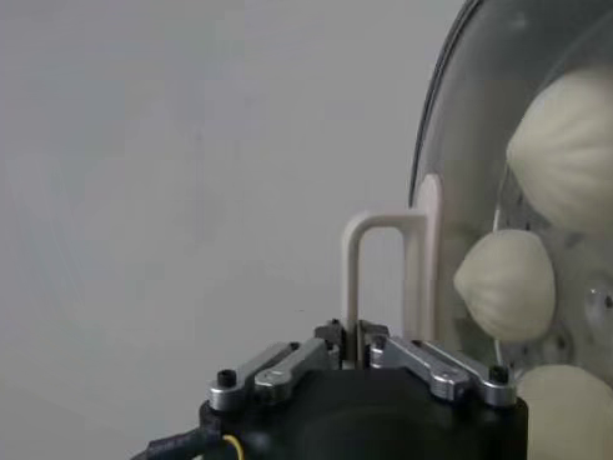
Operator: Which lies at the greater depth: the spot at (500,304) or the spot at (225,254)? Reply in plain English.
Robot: Out of the spot at (500,304) and the spot at (225,254), the one further from the camera is the spot at (225,254).
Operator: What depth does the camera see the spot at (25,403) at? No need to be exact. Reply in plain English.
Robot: The distance between the lens and the spot at (25,403) is 58 centimetres.
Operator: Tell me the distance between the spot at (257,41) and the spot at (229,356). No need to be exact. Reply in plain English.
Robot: The spot at (257,41) and the spot at (229,356) are 41 centimetres apart.
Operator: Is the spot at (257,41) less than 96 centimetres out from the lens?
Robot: yes
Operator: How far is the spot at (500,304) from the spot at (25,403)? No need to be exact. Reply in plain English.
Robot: The segment joining the spot at (500,304) and the spot at (25,403) has a length of 64 centimetres.
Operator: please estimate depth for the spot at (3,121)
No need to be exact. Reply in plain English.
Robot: The spot at (3,121) is at a depth of 54 centimetres.
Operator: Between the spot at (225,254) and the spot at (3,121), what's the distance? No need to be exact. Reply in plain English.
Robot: Between the spot at (225,254) and the spot at (3,121), the distance is 33 centimetres.
